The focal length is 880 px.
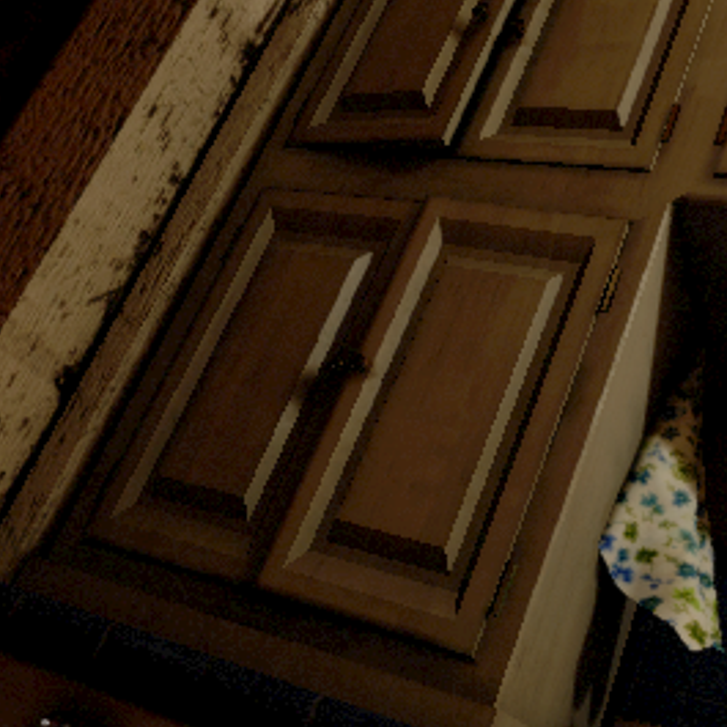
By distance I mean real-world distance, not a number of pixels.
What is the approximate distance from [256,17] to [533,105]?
1.69 feet

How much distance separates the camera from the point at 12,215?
1372 millimetres

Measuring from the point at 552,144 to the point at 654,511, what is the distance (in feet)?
1.74

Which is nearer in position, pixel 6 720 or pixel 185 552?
pixel 6 720

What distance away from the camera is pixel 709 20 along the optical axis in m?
1.27

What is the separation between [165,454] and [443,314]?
1.42ft

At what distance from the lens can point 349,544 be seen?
1.05 m

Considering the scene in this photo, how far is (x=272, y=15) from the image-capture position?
1.60 metres

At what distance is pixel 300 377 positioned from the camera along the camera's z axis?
1219 millimetres

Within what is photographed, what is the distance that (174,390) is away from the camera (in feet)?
4.29

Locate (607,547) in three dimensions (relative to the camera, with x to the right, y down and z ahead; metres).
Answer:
(0.32, 0.24, 1.09)

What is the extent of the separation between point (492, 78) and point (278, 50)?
40 centimetres

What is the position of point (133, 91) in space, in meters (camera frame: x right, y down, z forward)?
(-0.31, -0.37, 1.41)

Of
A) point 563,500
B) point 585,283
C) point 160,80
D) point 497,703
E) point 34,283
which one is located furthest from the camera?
point 160,80

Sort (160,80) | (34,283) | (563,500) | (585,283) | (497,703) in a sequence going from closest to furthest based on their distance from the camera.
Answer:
(497,703)
(563,500)
(585,283)
(34,283)
(160,80)

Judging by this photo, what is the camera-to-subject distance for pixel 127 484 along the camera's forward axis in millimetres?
1252

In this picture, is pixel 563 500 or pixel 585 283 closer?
pixel 563 500

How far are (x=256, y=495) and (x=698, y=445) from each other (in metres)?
0.63

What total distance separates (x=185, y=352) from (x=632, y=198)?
26.1 inches

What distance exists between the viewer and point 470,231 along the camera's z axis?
123 cm

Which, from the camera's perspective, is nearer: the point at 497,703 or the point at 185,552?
the point at 497,703

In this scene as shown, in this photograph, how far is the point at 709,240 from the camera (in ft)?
3.80

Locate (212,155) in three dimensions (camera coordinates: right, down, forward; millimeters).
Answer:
(-218, -311, 1508)
